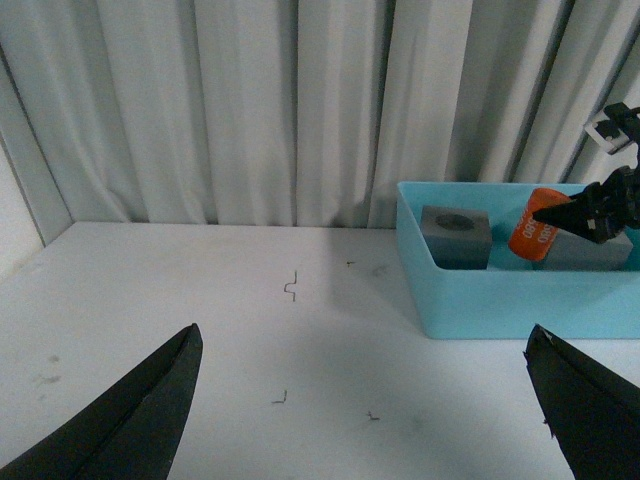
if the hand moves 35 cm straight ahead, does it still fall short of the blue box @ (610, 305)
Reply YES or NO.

NO.

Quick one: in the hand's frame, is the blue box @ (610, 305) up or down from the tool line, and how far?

Down by 19.8 cm.

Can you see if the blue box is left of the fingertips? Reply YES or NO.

NO.

